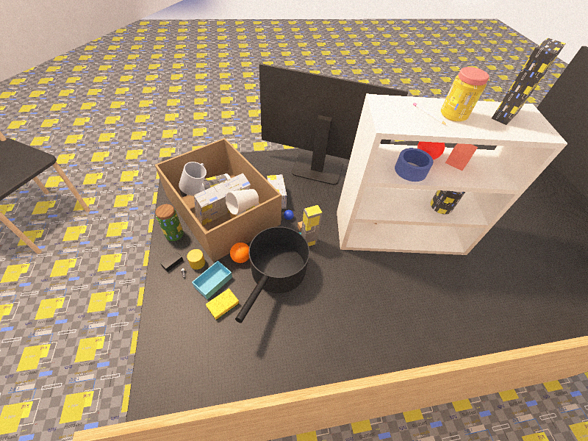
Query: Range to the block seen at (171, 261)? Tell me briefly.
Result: Around 1.067 m.
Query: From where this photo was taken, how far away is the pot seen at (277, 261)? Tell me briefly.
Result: Maybe 1.113 m.
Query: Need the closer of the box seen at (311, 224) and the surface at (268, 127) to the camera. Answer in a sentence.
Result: The box seen at (311, 224) is in front.
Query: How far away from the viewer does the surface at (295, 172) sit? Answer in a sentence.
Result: I'd estimate 1.408 m.
